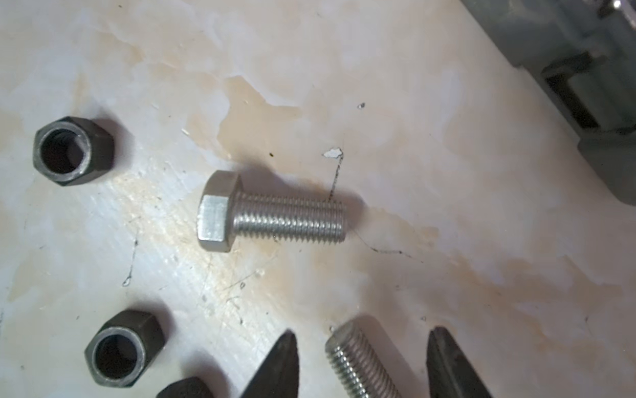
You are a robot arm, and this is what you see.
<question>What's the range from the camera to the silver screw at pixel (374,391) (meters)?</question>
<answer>0.130</answer>
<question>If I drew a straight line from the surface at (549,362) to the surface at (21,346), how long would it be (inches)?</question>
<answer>8.1</answer>
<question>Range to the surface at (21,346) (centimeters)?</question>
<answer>15.5</answer>
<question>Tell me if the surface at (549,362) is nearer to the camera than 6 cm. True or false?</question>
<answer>false</answer>
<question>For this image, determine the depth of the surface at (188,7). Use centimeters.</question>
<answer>13.5</answer>
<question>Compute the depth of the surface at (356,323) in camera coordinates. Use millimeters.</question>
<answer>144</answer>
